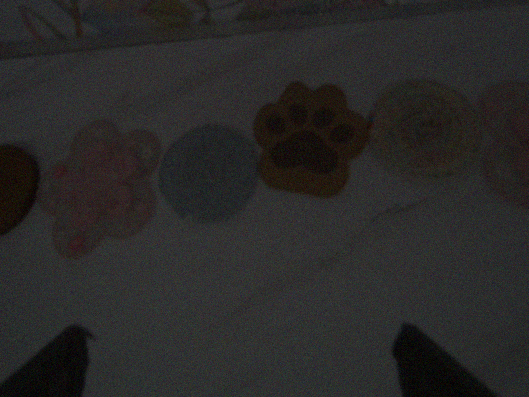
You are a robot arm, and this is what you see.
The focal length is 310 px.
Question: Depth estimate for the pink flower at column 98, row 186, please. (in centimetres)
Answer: about 36.1 centimeters

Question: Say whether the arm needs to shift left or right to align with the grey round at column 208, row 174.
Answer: left

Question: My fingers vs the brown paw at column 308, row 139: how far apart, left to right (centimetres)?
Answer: 7.7 centimeters to the right

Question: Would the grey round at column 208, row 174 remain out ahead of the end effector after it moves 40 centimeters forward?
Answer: no

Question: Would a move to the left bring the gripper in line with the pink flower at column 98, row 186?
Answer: yes

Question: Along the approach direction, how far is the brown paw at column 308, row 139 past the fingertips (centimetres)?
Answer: about 24.3 centimeters

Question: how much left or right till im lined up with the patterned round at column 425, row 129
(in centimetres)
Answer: 18.9 centimeters to the right

